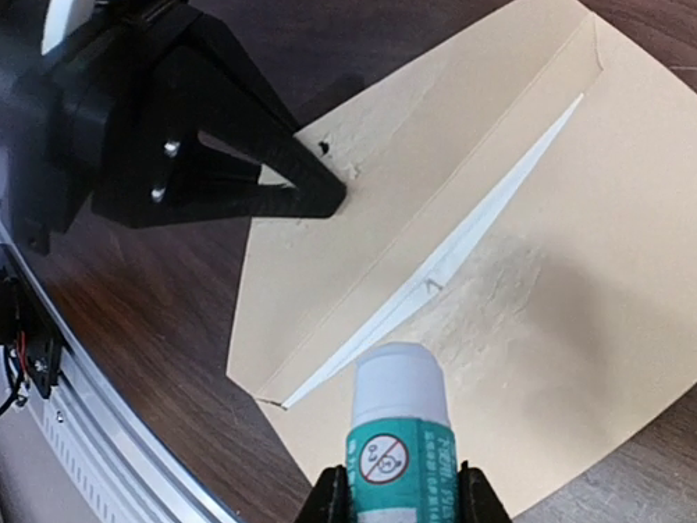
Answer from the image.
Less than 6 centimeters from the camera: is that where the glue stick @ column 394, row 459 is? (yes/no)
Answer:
no
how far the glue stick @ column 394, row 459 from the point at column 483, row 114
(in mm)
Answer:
About 125 millimeters.
